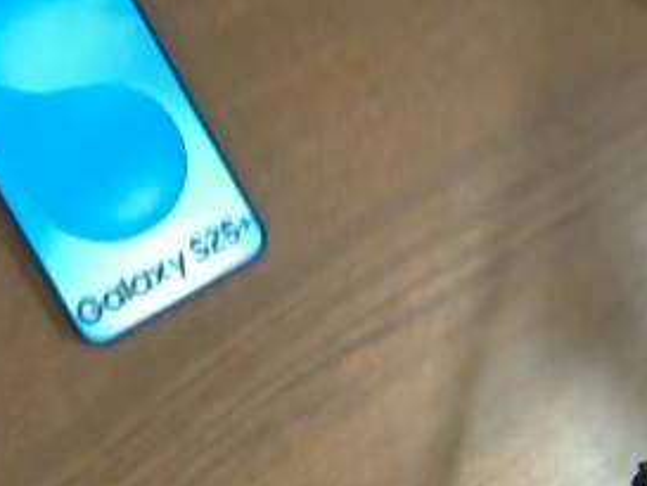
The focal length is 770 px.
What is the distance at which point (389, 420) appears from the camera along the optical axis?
299 millimetres

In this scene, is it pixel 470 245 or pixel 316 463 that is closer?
pixel 316 463

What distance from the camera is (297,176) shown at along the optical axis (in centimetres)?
29.7

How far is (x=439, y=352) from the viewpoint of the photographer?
0.307 metres

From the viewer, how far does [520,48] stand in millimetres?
328

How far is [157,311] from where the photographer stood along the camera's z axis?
0.273 meters

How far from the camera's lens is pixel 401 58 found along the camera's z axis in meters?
0.313

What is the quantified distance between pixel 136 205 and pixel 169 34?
0.222ft

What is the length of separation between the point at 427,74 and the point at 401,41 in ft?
0.056

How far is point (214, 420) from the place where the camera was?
281 millimetres

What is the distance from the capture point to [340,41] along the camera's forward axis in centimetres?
30.6

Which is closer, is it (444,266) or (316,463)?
(316,463)

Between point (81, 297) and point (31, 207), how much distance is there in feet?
0.116

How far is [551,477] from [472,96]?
0.160m

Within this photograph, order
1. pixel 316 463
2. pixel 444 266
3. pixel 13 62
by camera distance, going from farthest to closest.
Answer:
pixel 444 266 > pixel 316 463 > pixel 13 62

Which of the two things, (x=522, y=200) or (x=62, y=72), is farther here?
(x=522, y=200)

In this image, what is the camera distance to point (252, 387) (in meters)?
0.285

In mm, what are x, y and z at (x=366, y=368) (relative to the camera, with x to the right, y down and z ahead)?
(16, 48, 298)

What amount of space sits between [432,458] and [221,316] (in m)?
0.100

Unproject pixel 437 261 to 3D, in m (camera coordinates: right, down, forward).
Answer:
(0.045, 0.008, 0.310)

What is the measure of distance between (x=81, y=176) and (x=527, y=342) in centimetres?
18.7

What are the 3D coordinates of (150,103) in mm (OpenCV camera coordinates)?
(-62, -50, 275)

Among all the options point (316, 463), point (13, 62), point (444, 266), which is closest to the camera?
point (13, 62)
